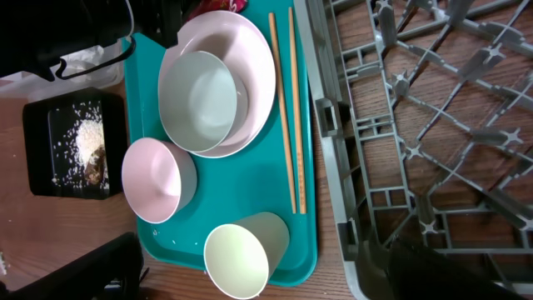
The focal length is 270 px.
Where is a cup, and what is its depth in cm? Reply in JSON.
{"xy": [246, 244], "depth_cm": 28.1}
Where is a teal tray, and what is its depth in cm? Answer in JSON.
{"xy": [241, 192], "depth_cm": 35.9}
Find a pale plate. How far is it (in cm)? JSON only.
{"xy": [221, 33], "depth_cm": 34.5}
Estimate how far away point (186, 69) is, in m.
0.345
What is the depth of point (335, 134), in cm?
21.5
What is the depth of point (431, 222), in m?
0.181
